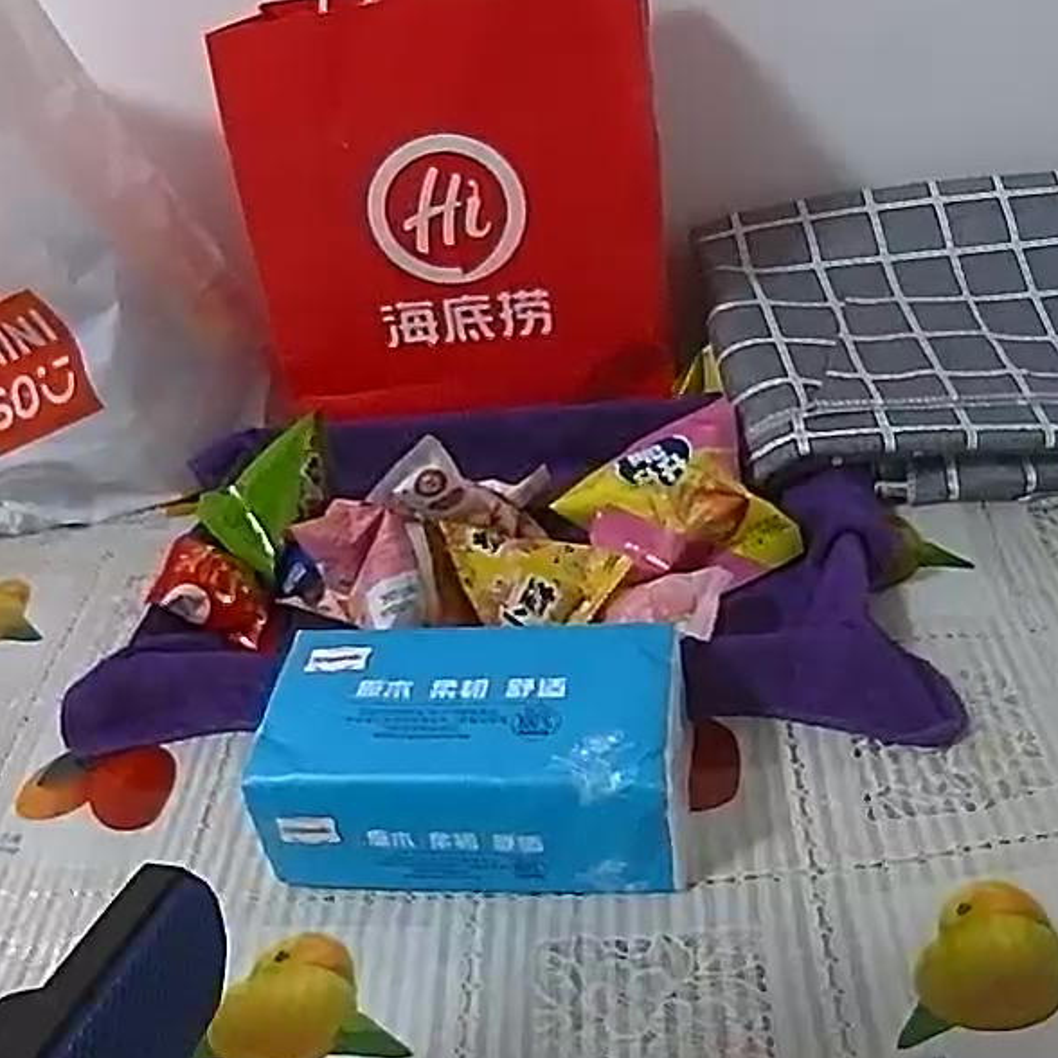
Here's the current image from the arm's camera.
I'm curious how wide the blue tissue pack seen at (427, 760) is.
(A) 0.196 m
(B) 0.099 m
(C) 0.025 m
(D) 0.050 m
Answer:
(B) 0.099 m
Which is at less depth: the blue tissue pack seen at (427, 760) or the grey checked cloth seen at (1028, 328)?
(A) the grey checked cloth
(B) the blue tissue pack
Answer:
(B) the blue tissue pack
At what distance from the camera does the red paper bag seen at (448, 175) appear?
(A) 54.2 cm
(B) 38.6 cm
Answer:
(A) 54.2 cm
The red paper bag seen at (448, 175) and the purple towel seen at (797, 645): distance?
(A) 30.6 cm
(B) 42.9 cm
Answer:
(A) 30.6 cm
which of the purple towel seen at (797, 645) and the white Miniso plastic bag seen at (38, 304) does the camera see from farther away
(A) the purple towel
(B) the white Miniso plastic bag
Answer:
(B) the white Miniso plastic bag
